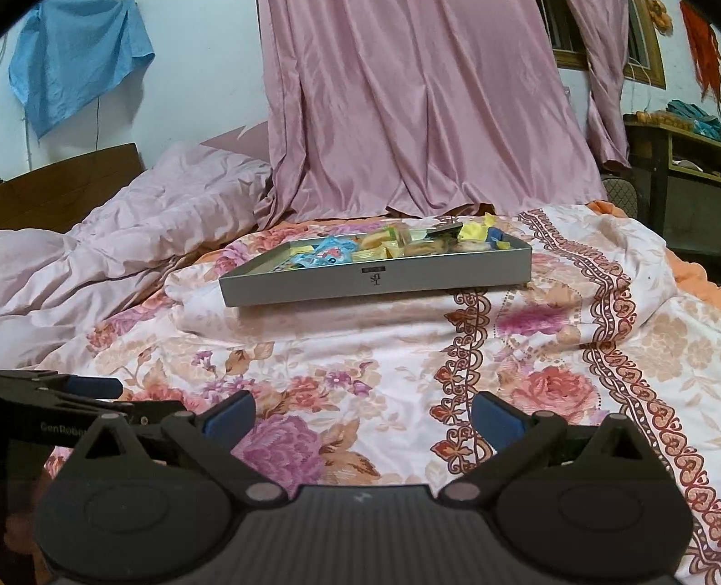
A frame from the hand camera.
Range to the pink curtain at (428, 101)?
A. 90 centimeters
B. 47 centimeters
A

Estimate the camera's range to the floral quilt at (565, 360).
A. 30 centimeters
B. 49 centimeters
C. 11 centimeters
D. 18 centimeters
A

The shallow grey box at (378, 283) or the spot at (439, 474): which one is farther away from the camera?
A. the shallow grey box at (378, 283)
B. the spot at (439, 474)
A

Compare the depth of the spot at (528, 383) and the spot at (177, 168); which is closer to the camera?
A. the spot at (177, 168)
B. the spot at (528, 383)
B

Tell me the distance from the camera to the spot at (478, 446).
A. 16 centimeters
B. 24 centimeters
B

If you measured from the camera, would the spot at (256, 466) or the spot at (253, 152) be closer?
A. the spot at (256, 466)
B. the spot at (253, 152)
A

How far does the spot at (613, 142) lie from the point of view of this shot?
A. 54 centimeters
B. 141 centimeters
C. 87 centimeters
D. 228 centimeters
C

